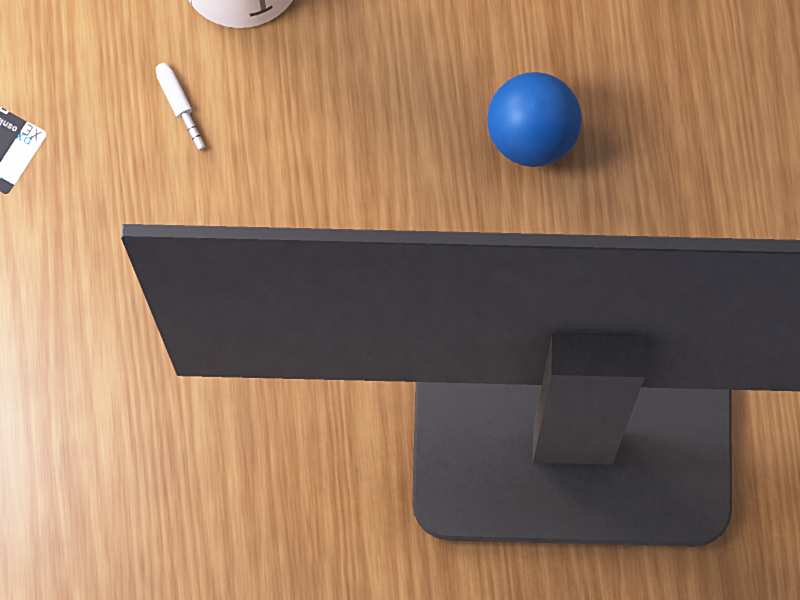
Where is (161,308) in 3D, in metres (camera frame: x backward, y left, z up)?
(-1.518, 0.139, -0.005)

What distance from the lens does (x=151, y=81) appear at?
188.4 centimetres

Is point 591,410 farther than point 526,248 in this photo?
Yes

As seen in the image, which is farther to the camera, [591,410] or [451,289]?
[591,410]

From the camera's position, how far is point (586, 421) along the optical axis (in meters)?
1.664

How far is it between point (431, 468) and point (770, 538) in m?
0.238

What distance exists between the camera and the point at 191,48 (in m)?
1.890

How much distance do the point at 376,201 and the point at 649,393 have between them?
0.781 ft

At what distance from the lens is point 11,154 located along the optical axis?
1.870m

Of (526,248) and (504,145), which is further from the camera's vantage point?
(504,145)

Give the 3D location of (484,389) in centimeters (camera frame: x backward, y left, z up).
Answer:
(-181.4, -5.9, -6.2)

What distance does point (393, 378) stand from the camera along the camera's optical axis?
1679 mm

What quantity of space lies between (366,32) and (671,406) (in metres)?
0.352

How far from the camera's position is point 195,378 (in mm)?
1828

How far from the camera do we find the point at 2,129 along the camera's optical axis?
73.80 inches

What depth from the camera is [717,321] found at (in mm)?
1512

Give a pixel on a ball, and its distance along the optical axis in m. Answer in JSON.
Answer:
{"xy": [534, 119], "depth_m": 1.805}

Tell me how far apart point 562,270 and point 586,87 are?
48.9cm
